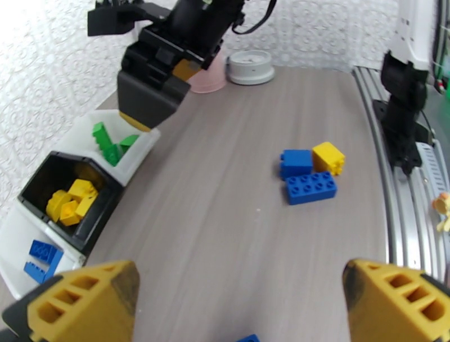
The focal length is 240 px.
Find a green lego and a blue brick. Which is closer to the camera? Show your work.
Green lego: pixel (100, 134), depth: about 37.0 cm
Blue brick: pixel (308, 188), depth: about 28.6 cm
Compare the depths: 28.6 < 37.0
Answer: blue brick
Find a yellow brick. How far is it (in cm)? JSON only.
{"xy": [328, 158], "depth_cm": 30.0}
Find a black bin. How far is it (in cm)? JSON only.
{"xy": [58, 171], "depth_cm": 33.9}
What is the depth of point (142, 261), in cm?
25.7
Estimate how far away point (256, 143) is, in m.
0.386
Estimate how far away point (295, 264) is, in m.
0.239
